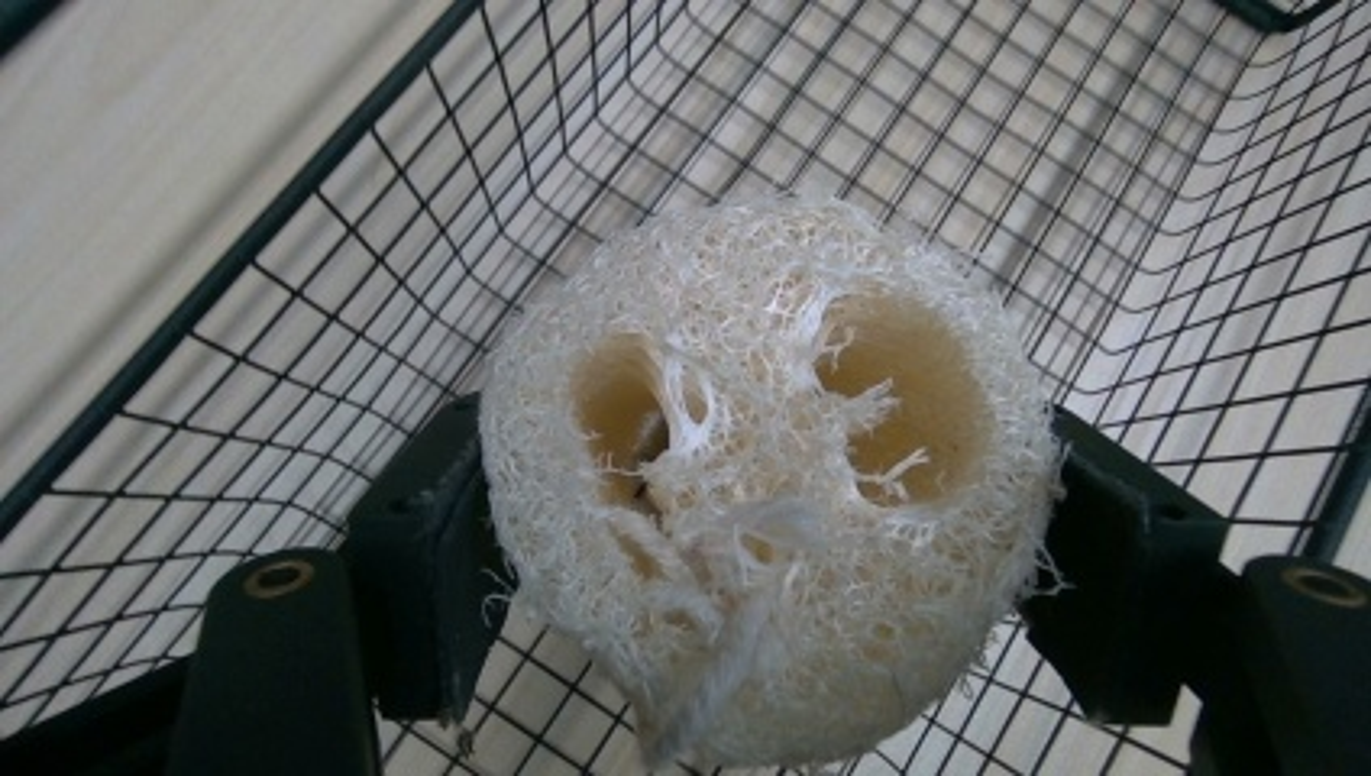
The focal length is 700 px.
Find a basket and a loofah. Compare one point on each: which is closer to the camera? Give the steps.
Basket: pixel (1117, 143), depth ≈ 20.0 cm
Loofah: pixel (767, 444), depth ≈ 6.2 cm
Comparison: 6.2 < 20.0
Answer: loofah
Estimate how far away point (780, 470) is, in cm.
6.1
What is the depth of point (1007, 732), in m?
0.168
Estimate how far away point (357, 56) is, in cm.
18.3
